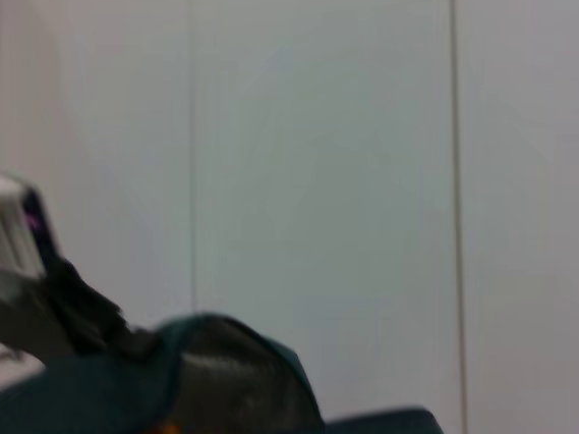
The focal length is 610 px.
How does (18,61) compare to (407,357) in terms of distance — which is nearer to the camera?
(407,357)

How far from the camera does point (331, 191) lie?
0.555m

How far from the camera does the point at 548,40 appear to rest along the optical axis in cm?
40.7

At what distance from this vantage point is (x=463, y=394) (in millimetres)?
454

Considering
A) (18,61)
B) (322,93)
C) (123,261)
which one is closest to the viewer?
(322,93)

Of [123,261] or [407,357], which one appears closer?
[407,357]

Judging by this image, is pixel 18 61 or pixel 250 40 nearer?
pixel 250 40

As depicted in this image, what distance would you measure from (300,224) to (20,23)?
848mm

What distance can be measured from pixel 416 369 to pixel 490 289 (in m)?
0.092

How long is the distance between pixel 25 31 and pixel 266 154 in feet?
2.420

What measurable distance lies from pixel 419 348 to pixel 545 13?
0.257 m

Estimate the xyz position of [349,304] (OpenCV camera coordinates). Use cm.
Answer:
(5.2, 7.6, 53.4)

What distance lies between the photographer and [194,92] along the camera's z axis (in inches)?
28.87

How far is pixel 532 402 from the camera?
41.6 centimetres

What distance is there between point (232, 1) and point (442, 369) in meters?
0.452

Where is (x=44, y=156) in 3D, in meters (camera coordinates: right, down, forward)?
(-0.414, -0.102, 1.057)

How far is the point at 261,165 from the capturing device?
2.075 ft

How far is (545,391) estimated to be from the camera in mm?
409

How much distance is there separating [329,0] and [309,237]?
8.65 inches

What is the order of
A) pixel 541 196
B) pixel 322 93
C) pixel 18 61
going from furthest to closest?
pixel 18 61
pixel 322 93
pixel 541 196

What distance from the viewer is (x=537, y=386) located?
0.413 meters

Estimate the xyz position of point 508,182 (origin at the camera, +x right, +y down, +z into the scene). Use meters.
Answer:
(0.152, -0.024, 0.429)

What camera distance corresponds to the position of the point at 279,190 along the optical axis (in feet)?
1.995
